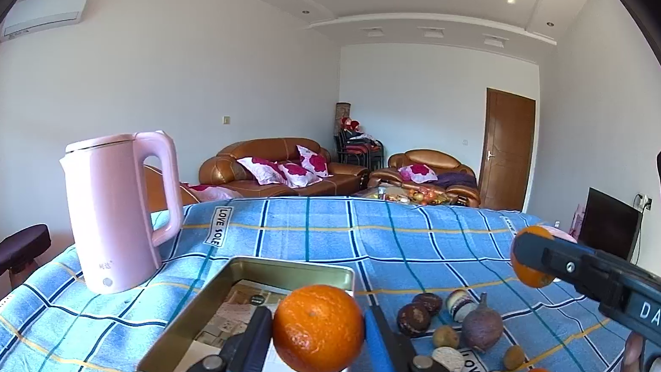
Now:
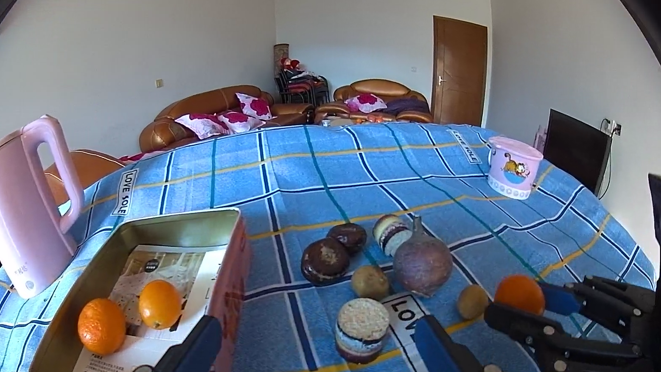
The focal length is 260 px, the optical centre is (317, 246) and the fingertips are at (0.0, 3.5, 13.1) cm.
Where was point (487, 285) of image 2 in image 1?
[524, 347]
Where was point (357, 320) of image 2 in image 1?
[444, 360]
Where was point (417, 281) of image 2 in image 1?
[479, 339]
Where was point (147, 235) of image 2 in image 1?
[254, 273]
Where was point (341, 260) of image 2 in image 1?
[426, 320]
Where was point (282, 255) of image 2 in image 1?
[377, 311]
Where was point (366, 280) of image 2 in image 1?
[445, 336]
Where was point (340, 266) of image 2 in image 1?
[426, 324]
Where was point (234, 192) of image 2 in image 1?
[327, 251]
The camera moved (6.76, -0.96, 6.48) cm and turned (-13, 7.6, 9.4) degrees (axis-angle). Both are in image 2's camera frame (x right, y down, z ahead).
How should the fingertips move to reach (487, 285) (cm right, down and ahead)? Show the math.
Same point in image 1: (524, 347)
Lens distortion: too large to triangulate
Depth by eye ≈ 19.5 cm
Right of the camera ≈ 15.2 cm
Down from the camera ≈ 3.4 cm
Offset = (right, down, depth) - fingertips = (15.2, 3.4, 19.5) - (0.0, 3.5, 13.1) = (15.2, -0.1, 6.4) cm
Between the fingers? no
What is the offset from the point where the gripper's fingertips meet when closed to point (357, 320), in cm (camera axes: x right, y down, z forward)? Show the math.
Same point in image 1: (444, 360)
Lens distortion: too large to triangulate
Depth by eye ≈ 14.9 cm
Right of the camera = (x - centre x) * depth / focal length = (357 - 317) * 14.9 / 260 = 2.3 cm
Down from the camera = (y - centre y) * depth / focal length = (320 - 246) * 14.9 / 260 = 4.2 cm
Offset = (right, down, depth) - fingertips = (2.3, 4.2, 14.9) - (0.0, 3.5, 13.1) = (2.3, 0.7, 1.8) cm
Between the fingers? no
